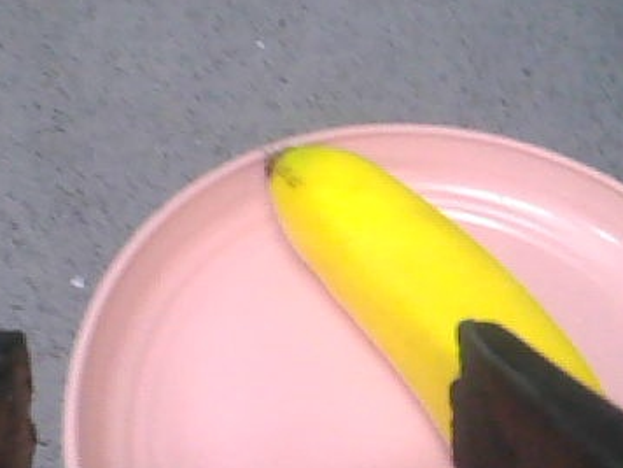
Input: Exercise: find the lateral displacement from the fingertips to the banana at (389, 256).
A) 4.6 centimeters to the right
B) 4.6 centimeters to the left
Output: A
Input: Estimate how far from the lens the banana at (389, 256) is.
A) 12.8 centimeters
B) 24.8 centimeters
Output: B
